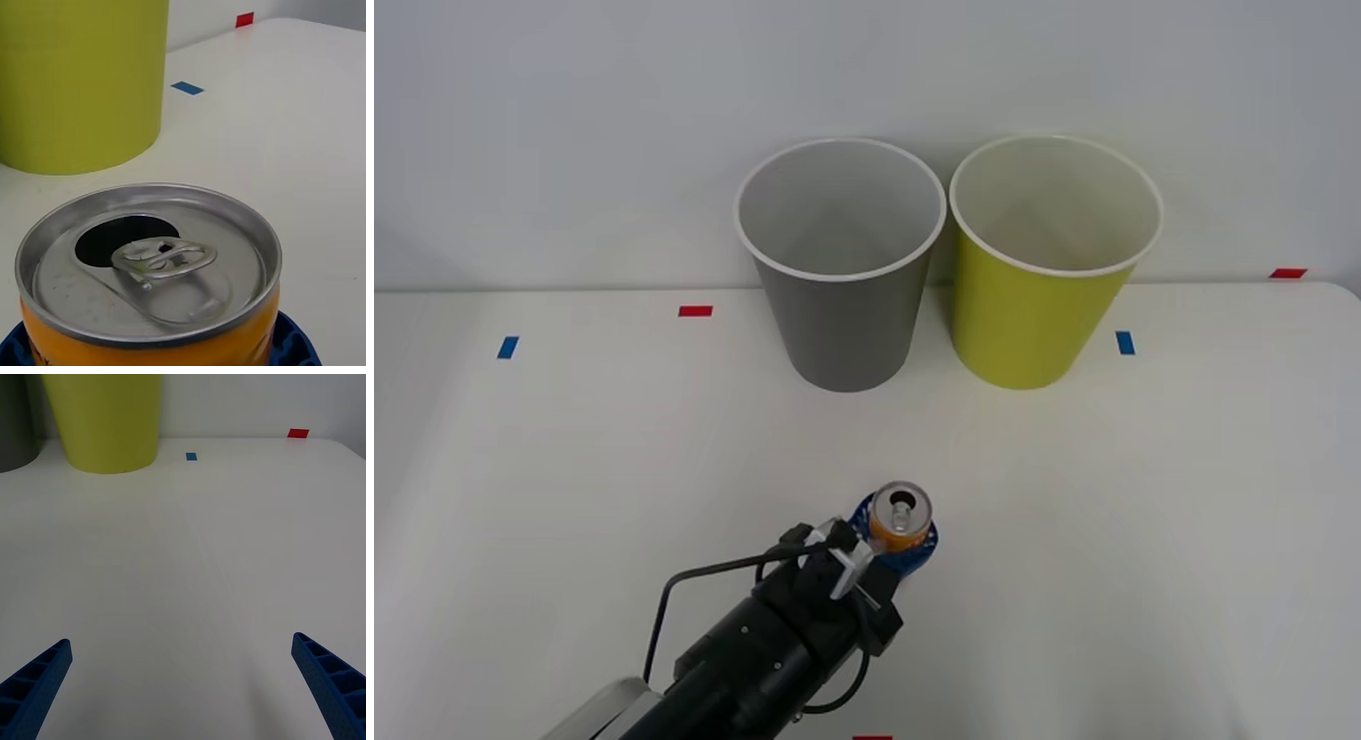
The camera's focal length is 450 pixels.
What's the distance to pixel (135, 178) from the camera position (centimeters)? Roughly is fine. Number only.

35

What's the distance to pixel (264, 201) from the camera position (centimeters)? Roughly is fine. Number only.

33

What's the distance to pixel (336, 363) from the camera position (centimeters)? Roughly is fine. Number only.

22

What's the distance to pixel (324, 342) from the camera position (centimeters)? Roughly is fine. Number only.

23

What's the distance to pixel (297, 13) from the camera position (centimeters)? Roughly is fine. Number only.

75

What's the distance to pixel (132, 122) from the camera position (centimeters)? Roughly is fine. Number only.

36

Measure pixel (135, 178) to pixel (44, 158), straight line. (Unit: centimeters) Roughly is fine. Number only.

7

